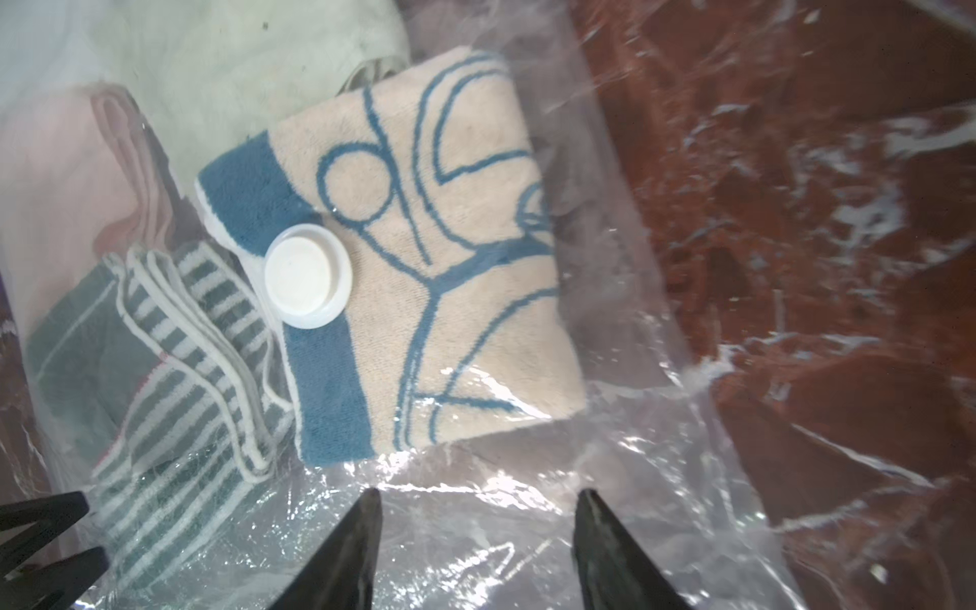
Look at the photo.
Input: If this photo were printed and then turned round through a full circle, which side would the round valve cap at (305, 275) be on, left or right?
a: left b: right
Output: a: left
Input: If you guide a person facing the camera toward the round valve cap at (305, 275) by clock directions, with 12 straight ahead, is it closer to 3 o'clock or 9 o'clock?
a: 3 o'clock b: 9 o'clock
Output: a: 3 o'clock
